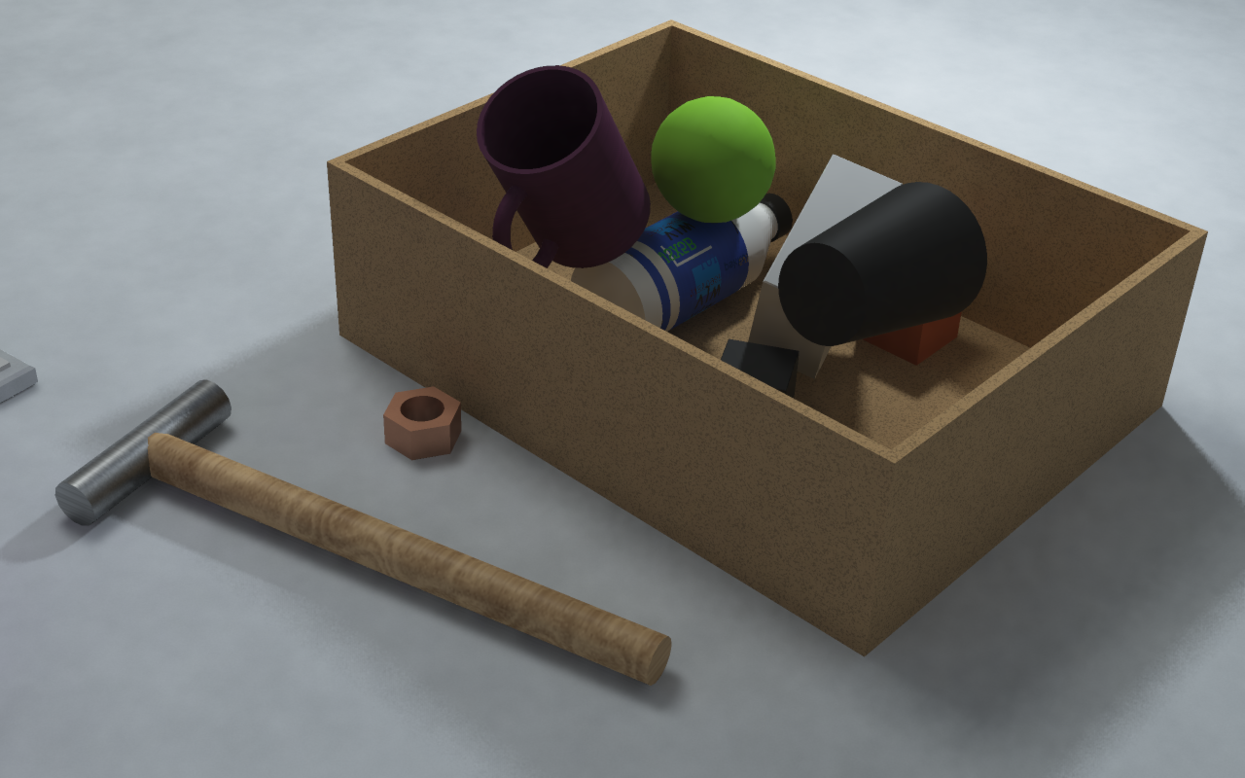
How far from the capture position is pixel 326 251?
44.87 inches

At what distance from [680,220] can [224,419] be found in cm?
30.1

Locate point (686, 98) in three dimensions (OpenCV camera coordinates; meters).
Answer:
(0.044, -0.200, 1.184)

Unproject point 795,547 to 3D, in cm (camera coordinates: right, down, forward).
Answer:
(8.5, 7.8, 84.4)

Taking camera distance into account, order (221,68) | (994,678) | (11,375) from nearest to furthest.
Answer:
(994,678) → (11,375) → (221,68)

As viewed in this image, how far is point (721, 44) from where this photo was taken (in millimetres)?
1142

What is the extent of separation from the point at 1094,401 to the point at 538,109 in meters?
0.355

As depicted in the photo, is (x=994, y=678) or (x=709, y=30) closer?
(x=994, y=678)

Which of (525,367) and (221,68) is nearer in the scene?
(525,367)

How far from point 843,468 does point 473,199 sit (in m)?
0.385

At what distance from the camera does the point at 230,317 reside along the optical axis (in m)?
1.071

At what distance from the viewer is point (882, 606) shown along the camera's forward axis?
0.832m

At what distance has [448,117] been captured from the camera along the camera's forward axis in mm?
1041

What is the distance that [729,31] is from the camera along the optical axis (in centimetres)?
145.6

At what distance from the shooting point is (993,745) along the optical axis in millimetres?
797

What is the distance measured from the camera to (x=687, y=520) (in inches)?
35.22

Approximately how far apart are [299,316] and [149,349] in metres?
0.094
